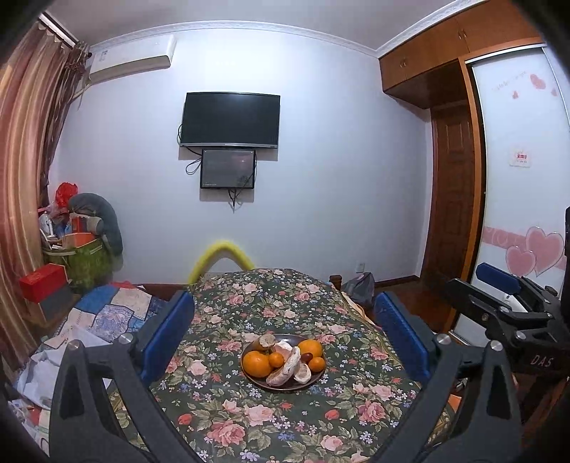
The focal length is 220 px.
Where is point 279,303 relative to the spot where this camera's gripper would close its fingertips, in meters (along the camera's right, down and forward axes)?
(-0.023, 0.232, 0.636)

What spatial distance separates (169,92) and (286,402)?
6.498ft

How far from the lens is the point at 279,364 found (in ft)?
1.258

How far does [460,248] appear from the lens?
5.358 ft

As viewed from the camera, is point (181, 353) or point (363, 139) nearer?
point (181, 353)

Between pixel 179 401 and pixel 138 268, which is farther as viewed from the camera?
pixel 138 268

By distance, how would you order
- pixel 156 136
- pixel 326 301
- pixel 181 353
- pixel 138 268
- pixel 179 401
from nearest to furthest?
pixel 179 401, pixel 181 353, pixel 326 301, pixel 156 136, pixel 138 268

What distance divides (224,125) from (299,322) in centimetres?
140.1

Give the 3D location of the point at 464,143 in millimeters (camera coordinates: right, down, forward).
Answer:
(1740, -843, 1473)

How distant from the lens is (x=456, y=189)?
1.661m

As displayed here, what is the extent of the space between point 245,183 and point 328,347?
128.8 cm

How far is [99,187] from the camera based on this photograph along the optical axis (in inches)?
50.97

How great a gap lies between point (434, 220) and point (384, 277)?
84.4 centimetres

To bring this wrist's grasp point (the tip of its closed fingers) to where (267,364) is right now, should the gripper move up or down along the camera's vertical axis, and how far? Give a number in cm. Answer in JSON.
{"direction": "down", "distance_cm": 24.4}

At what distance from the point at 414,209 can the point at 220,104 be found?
2.137 metres

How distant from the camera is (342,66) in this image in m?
1.608

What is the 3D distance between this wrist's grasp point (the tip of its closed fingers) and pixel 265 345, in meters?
0.345

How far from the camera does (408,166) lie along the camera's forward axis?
1973 mm

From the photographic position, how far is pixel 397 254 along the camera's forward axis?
2.148 metres

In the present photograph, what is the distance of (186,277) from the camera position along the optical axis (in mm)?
1627

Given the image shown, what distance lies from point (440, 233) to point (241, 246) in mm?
1998

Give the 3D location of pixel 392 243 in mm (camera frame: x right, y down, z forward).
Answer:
(1109, 137, 2095)

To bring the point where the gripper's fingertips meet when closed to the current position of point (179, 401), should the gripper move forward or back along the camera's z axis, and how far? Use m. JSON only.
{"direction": "forward", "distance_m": 0.146}

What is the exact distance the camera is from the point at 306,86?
158.2 cm

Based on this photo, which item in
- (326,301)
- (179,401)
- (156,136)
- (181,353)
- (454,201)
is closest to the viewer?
(179,401)

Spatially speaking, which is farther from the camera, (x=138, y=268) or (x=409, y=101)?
(x=409, y=101)

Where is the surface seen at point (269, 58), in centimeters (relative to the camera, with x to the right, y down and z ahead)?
(-14.2, -147.4, 145.4)
